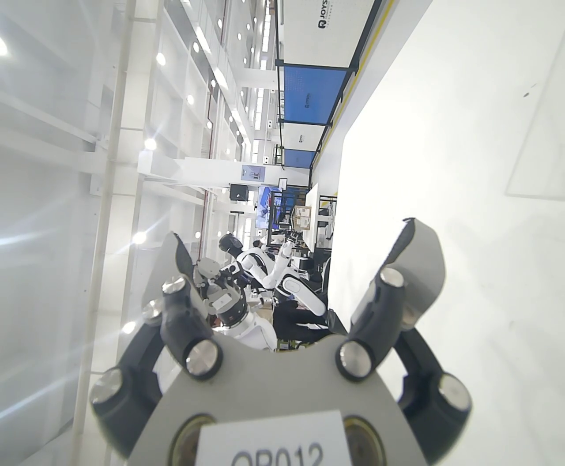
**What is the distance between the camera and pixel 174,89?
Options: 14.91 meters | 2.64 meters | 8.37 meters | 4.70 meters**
4.70 meters

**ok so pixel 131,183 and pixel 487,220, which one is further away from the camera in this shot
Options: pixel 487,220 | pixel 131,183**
pixel 131,183

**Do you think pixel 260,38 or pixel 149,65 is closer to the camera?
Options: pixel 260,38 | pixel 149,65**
pixel 149,65

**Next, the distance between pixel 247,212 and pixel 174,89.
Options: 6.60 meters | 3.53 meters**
3.53 meters

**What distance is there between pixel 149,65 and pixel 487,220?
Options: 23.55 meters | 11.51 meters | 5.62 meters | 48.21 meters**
5.62 meters

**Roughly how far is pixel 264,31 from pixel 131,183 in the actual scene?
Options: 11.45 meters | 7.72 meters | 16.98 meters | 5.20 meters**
5.20 meters

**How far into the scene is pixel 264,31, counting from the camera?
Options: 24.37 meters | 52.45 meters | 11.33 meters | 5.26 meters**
5.26 meters

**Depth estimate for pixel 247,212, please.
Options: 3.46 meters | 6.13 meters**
6.13 meters

